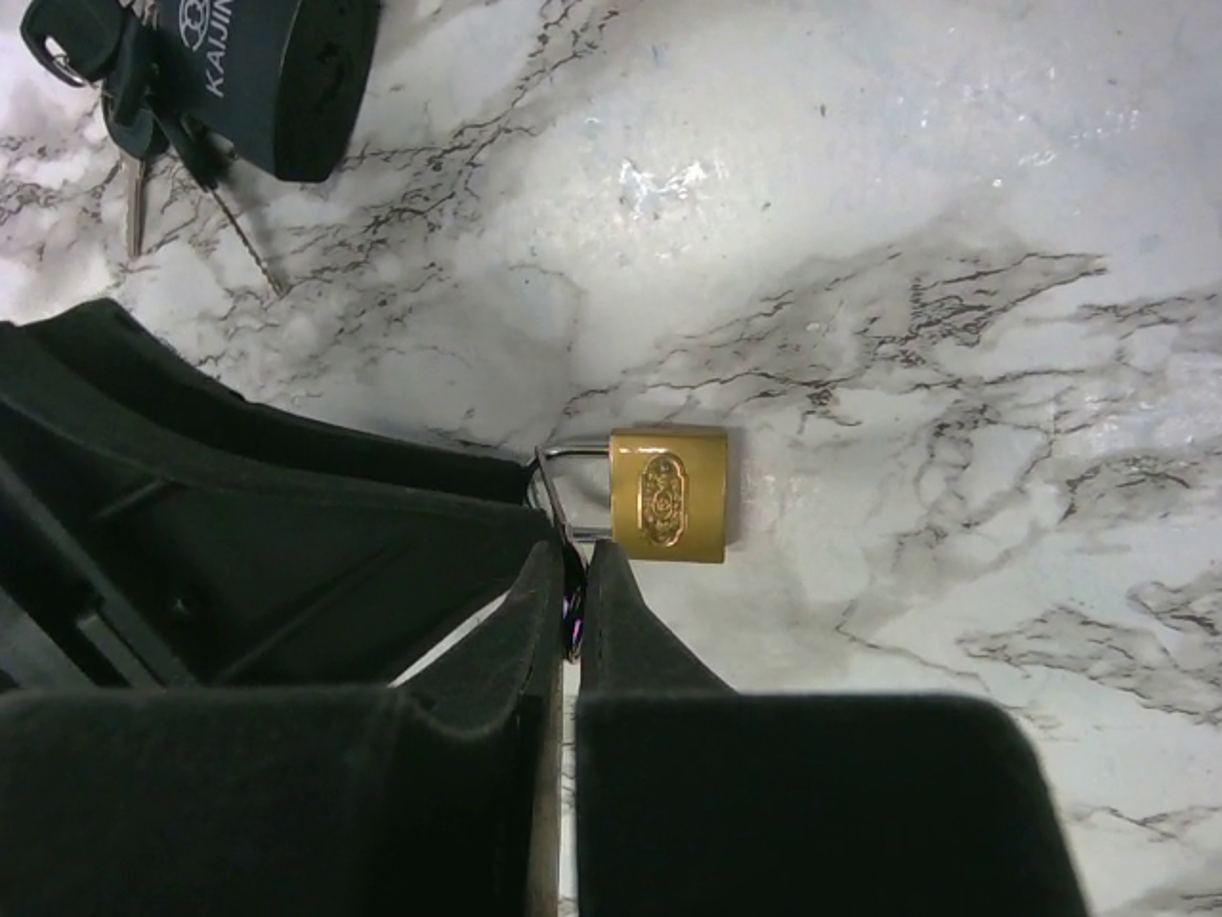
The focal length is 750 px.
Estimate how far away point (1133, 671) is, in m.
0.18
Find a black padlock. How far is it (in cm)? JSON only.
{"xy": [270, 71], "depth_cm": 18.5}
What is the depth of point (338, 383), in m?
0.24
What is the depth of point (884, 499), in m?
0.19
